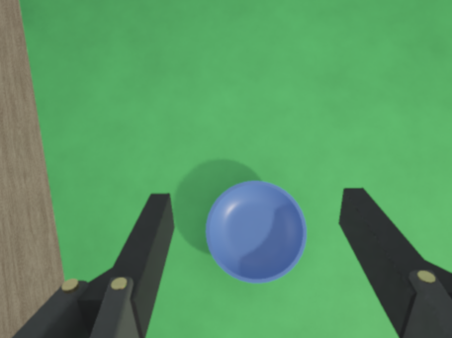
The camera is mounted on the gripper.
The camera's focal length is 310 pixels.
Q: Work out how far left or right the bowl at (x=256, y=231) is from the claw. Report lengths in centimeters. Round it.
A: right by 1 cm
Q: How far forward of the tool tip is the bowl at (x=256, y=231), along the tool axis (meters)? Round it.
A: 0.09 m
